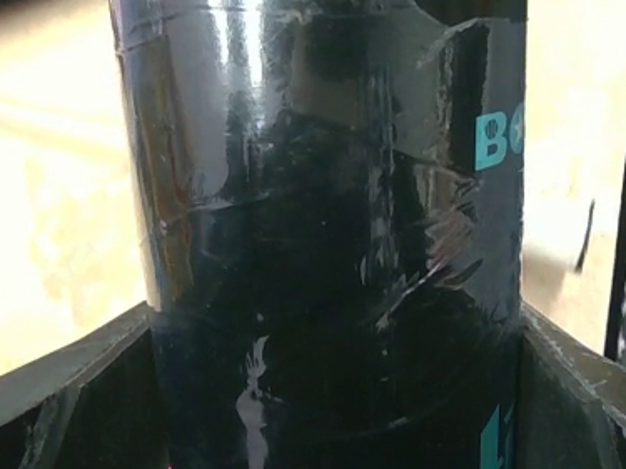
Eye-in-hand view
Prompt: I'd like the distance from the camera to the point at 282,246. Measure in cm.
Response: 8.7 cm.

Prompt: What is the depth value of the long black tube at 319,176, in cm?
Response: 8.3 cm.

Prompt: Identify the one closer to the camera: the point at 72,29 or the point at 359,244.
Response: The point at 359,244.

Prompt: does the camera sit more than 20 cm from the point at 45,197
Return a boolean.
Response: True

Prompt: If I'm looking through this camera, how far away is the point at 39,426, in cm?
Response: 8.6 cm.

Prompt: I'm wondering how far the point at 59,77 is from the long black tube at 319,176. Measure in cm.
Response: 37.7 cm.

